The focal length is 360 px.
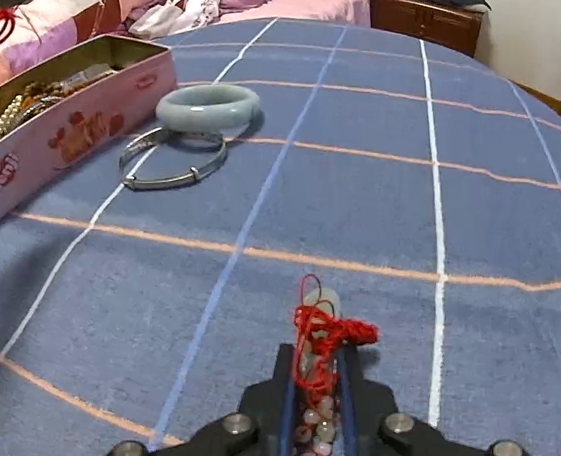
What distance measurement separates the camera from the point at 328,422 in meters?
0.10

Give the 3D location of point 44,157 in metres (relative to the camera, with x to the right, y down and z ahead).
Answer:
(-0.163, -0.052, 0.204)

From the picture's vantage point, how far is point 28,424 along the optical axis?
10.1cm

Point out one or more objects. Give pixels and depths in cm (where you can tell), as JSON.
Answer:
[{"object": "tin", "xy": [63, 145], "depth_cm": 21.2}, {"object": "jade pendant", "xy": [324, 327], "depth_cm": 11.4}, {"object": "silver bangle", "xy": [172, 159]}, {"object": "pale jade bangle", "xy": [208, 105]}]

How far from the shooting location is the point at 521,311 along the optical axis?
12.2 cm

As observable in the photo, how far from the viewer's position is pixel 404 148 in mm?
212

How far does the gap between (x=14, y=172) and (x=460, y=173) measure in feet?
0.94

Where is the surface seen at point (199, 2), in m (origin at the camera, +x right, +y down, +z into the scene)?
(-0.268, -0.714, 0.941)

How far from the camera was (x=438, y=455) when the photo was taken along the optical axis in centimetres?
5.8

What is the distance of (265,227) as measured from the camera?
0.559ft

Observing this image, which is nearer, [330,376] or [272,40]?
[330,376]

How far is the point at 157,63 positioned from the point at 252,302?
0.20 metres

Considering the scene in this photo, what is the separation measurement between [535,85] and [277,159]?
212.0 centimetres

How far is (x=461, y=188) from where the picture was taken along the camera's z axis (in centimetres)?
18.3

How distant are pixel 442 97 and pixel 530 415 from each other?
0.25 metres

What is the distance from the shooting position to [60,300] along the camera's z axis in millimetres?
146

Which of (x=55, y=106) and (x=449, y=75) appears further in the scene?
(x=449, y=75)

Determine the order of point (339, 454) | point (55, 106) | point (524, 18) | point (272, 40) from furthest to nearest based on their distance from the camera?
point (524, 18) > point (272, 40) > point (55, 106) > point (339, 454)
